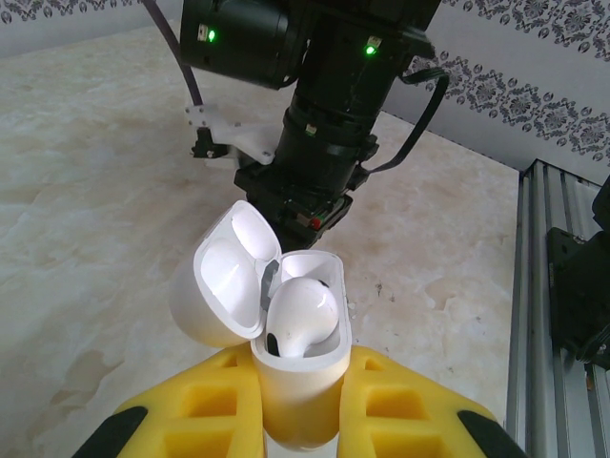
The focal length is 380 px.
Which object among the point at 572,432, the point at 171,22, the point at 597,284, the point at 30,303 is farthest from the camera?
the point at 171,22

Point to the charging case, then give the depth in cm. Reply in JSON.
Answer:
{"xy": [299, 368], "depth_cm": 7.2}

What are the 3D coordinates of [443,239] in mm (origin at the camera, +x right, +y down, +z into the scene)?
(168, 8, 434)

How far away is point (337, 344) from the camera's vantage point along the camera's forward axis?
0.259ft

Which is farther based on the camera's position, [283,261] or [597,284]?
[597,284]

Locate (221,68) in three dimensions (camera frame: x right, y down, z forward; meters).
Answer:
(-0.042, -0.090, 0.205)

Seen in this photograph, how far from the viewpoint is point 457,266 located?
16.00 inches

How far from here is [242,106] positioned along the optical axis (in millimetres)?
553

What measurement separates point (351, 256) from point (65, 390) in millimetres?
260

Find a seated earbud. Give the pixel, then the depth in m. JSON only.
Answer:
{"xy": [305, 307], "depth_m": 0.076}

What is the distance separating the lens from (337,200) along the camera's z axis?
0.266m

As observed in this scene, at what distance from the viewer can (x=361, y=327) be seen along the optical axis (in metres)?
0.321

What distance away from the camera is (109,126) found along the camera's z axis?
1.460 feet

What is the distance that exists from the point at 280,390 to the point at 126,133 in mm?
446

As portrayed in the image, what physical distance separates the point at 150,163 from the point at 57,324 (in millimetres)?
206

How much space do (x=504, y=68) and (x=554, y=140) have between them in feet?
0.490

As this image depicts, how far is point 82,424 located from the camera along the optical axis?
226 mm

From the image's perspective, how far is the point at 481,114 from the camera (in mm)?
654

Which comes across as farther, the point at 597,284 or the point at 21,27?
the point at 21,27
